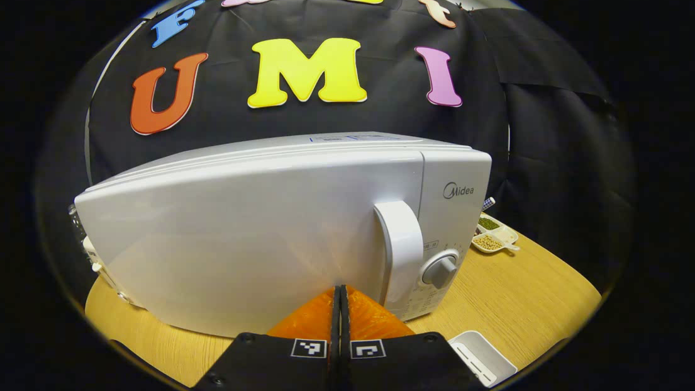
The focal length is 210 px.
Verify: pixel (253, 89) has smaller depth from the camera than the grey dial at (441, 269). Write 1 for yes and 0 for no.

0

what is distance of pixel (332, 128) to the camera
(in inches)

Looks like 20.8 inches.

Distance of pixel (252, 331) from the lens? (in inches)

About 5.3 inches.

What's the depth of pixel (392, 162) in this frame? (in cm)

That's 10.7 centimetres.

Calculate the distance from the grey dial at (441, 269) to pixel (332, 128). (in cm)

Roughly 49.2 centimetres in a straight line.

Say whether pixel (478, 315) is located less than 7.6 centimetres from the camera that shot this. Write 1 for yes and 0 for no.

0

